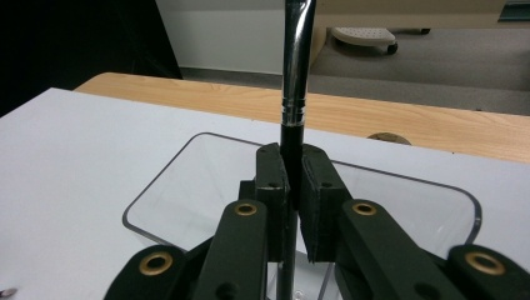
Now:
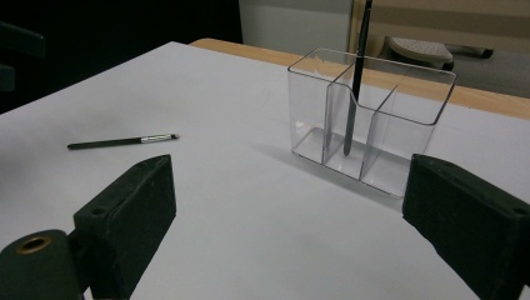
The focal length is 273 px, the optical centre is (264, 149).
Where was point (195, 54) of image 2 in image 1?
[77, 104]
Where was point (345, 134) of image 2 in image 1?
out of view
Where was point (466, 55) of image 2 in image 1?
[407, 34]
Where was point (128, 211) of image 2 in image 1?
on the gripper
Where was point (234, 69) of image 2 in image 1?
[127, 125]
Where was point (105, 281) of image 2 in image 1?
on the gripper
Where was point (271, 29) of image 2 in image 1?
[205, 35]
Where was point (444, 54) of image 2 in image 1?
[387, 36]
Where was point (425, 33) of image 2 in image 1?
[365, 19]
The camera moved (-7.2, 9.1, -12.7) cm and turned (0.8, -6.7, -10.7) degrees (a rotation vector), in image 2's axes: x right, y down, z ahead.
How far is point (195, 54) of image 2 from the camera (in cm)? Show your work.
Same point in image 1: (77, 104)
Lens distortion: small
Without the rotation = (77, 104) rotated by (-0.8, 6.7, 10.7) degrees = (131, 82)
Disparity in x = 131 - 195 = -64 px
Pixels from centre = 131 - 264 = -133 px
Depth = (focal length * move right - pixels from centre * move ahead) / disparity = (273 * (-7.2) - (-133) * (-12.7)) / (-64) = (-1965.6 - 1689.1) / (-64) = -3654.7 / (-64) = 57.1 cm
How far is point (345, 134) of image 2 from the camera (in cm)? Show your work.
Same point in image 1: out of view, so can't triangulate
Depth ~ 24.4 cm
